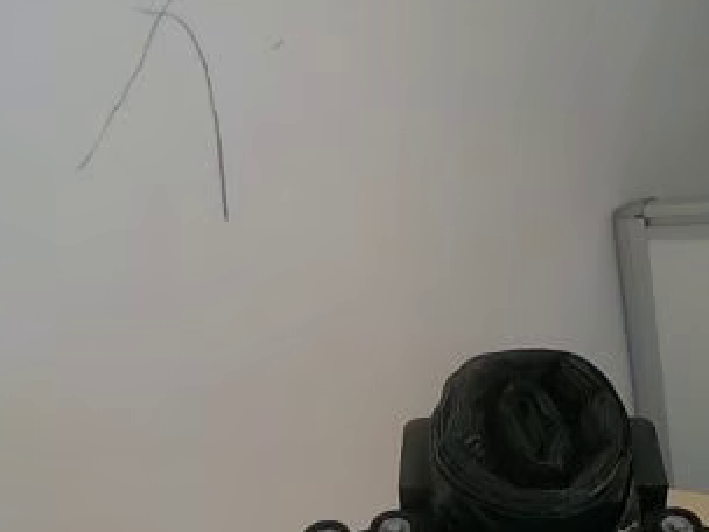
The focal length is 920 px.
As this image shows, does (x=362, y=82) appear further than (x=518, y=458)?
Yes

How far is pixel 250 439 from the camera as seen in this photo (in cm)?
49.5

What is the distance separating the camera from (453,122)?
1.921 feet

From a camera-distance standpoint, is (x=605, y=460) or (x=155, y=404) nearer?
(x=605, y=460)

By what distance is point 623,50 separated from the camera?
74.7 centimetres

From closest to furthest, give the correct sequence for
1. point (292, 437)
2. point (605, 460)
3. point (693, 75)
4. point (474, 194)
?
1. point (605, 460)
2. point (292, 437)
3. point (474, 194)
4. point (693, 75)

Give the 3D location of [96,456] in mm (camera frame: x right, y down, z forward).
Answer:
(-117, 88, 436)

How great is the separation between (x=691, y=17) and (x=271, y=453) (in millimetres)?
598

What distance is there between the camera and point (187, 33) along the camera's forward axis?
0.441m

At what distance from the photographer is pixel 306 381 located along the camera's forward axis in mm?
516

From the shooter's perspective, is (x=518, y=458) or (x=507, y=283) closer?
(x=518, y=458)

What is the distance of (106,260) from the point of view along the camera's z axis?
16.66 inches

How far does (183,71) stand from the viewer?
44.1 cm

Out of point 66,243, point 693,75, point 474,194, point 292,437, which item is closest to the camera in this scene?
point 66,243

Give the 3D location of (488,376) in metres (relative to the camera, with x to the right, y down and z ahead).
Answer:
(0.025, 0.021, 0.170)

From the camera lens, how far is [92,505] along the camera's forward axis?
43.8cm

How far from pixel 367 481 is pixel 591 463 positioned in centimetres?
41.5

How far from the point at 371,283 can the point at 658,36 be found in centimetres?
41.5

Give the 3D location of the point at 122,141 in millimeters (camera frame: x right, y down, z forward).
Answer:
(-98, -52, 423)

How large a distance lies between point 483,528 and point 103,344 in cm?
30.2

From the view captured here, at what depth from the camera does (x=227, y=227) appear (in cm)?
46.8

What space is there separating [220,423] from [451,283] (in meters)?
0.191

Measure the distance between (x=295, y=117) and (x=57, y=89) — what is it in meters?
0.126
